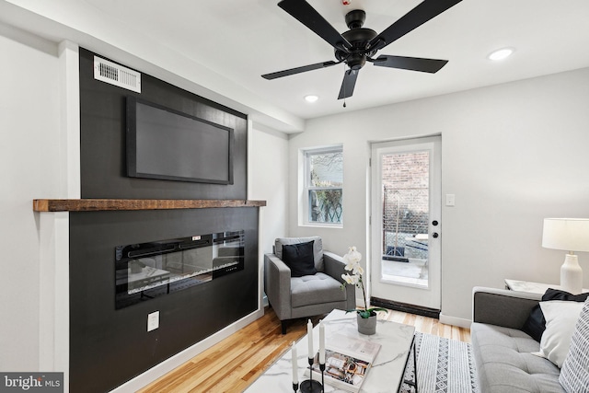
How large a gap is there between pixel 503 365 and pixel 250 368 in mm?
1708

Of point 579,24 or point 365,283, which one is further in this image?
point 365,283

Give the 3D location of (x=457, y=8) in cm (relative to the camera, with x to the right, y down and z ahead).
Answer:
(96, -111, 158)

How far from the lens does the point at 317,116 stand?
370 centimetres

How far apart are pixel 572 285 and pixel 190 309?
3.02 m

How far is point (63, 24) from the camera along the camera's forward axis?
1.48 metres

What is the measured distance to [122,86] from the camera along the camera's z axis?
1.89m

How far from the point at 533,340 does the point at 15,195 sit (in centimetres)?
314

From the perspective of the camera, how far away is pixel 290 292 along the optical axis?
8.72 feet

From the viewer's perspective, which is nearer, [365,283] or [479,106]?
[479,106]

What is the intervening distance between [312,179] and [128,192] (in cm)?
252

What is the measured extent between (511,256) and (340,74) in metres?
2.38

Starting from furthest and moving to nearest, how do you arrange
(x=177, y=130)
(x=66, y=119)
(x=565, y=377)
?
(x=177, y=130)
(x=66, y=119)
(x=565, y=377)

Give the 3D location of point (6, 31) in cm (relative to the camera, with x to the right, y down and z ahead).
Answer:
(-157, -90, 147)

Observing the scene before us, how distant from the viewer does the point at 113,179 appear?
1846 millimetres

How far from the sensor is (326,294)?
2756 mm

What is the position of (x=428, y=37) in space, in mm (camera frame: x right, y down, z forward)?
(929, -1105, 1863)

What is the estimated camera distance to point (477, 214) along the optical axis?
275 cm

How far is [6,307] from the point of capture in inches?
56.5

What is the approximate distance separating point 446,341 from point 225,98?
10.2ft

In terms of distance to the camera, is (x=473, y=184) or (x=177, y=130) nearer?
(x=177, y=130)

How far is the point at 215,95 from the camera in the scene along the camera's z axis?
97.3 inches

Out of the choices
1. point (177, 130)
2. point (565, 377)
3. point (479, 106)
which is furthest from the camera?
point (479, 106)
